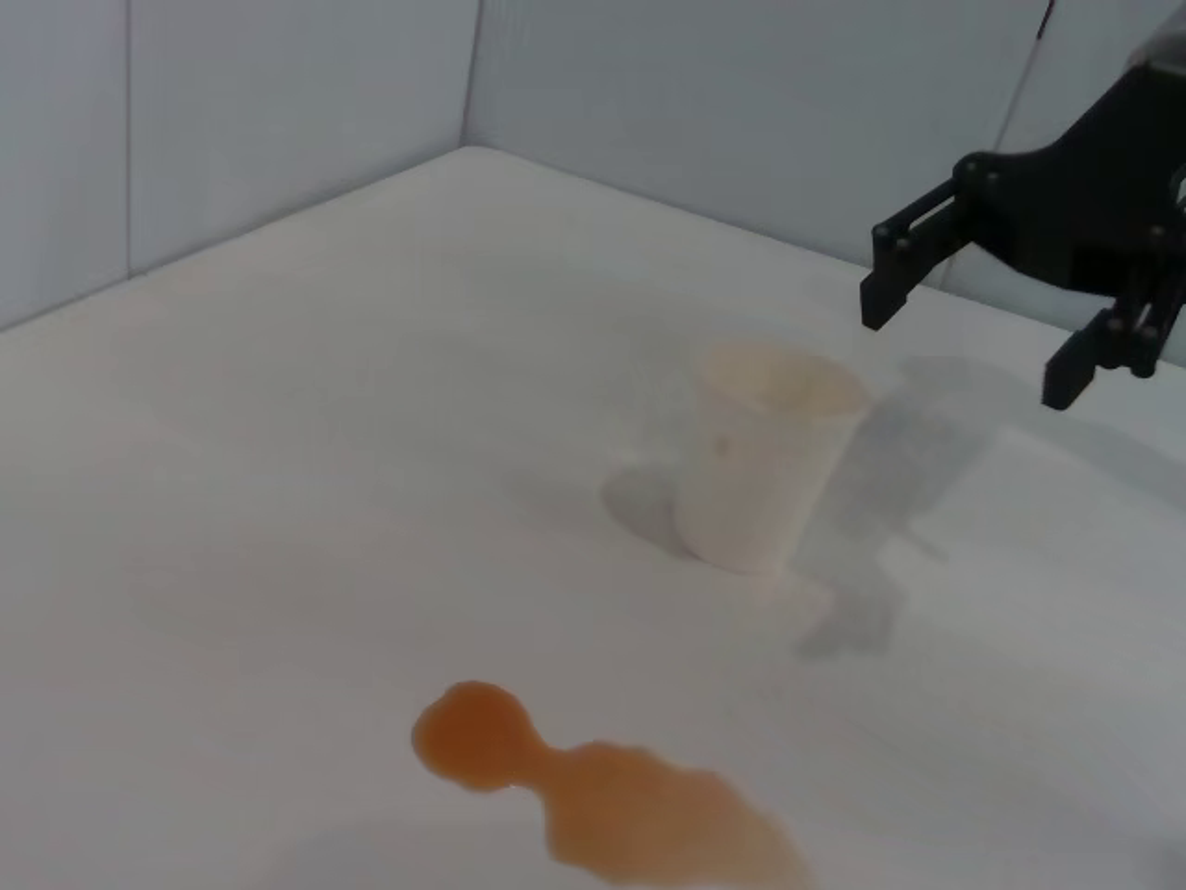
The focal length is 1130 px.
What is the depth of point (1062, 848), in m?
0.378
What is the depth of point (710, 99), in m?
0.837
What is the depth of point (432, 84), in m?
0.825
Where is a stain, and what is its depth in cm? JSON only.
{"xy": [632, 816], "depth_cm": 35.0}
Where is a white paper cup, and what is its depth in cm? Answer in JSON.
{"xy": [797, 434], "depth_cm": 43.0}
